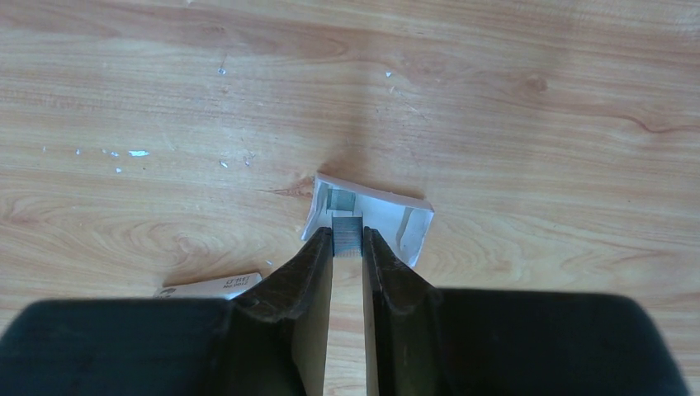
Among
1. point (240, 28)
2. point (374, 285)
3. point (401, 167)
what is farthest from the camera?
point (401, 167)

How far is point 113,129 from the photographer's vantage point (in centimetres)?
15.4

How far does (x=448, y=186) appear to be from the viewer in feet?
0.55

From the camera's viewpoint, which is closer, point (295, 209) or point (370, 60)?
point (370, 60)

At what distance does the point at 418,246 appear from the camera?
164 mm

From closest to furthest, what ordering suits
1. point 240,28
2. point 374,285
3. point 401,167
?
point 374,285
point 240,28
point 401,167

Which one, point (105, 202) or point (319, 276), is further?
point (105, 202)

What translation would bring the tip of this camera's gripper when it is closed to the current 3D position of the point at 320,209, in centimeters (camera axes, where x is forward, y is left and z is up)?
(1.4, 0.6, 1.2)

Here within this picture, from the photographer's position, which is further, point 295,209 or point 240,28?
point 295,209

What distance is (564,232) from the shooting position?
0.18 m

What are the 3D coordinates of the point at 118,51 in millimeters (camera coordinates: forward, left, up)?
(143, 93, 59)

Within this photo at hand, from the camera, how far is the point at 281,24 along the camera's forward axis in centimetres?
14.0

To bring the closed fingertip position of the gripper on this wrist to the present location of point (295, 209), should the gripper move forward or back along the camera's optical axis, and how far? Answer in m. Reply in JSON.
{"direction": "forward", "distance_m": 0.020}

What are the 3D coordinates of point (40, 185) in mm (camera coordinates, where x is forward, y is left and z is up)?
(163, 142, 5)

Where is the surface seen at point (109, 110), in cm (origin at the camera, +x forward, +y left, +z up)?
(15.1, 10.2, 3.7)

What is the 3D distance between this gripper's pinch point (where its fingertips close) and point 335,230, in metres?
0.005

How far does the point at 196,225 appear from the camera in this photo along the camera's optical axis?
171 mm

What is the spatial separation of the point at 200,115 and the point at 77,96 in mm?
52

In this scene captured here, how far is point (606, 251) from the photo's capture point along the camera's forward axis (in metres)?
0.18

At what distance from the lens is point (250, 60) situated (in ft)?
0.48

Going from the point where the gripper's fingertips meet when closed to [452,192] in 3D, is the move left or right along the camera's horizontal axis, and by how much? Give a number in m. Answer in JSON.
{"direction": "right", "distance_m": 0.056}

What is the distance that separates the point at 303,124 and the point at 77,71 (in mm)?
95

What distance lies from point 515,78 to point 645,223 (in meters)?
0.10

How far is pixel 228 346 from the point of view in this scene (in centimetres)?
3.7

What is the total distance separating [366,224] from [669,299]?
175 mm

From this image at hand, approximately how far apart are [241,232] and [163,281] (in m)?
0.05

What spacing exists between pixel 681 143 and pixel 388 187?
5.32 inches
